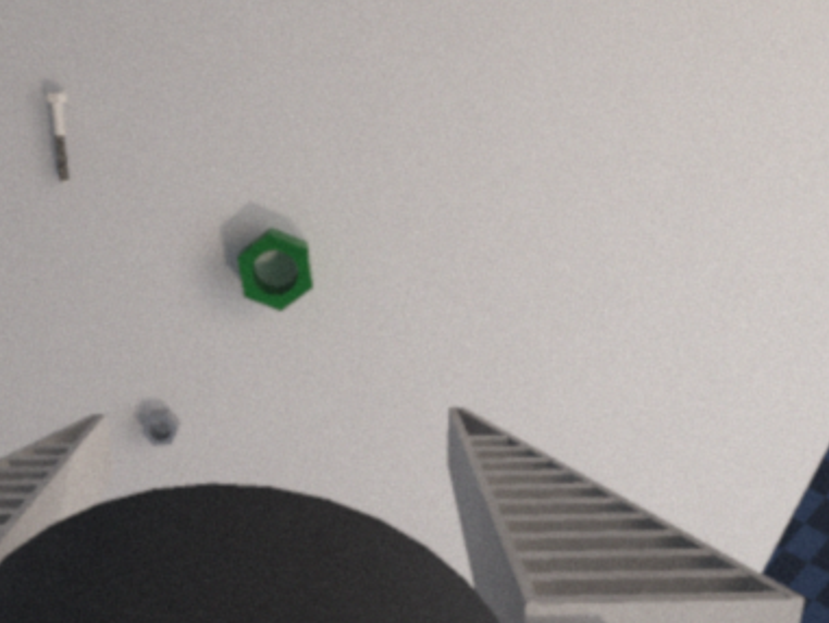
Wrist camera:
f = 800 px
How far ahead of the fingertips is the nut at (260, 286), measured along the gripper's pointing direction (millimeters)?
130
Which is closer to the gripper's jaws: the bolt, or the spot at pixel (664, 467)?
bolt
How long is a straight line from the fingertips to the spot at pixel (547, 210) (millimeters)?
171
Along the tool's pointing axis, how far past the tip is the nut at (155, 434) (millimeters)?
134
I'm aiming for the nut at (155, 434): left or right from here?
left
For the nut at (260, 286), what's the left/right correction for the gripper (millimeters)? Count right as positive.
-16
